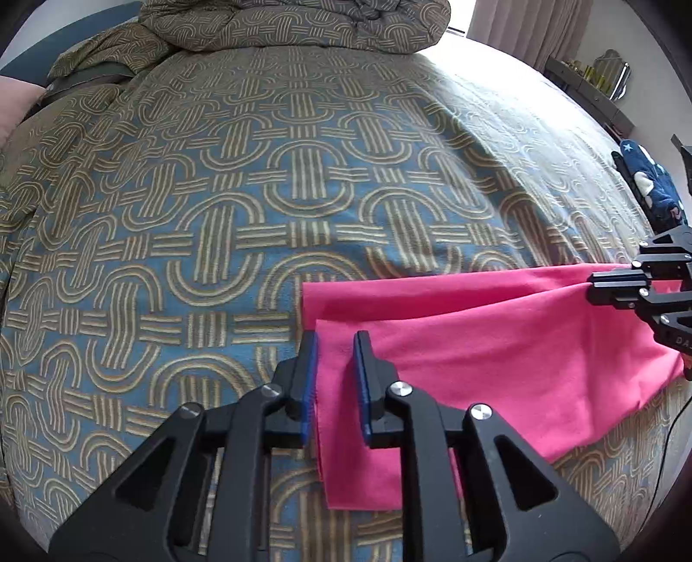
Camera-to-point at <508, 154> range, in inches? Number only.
8.9
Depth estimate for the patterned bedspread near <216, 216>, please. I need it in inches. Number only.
6.1
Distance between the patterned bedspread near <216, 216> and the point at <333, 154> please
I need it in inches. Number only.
3.9
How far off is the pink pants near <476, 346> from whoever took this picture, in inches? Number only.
4.5
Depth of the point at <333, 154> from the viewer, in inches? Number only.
7.4
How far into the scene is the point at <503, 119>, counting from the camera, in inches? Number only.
10.6
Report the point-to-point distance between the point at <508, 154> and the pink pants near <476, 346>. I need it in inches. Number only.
9.2
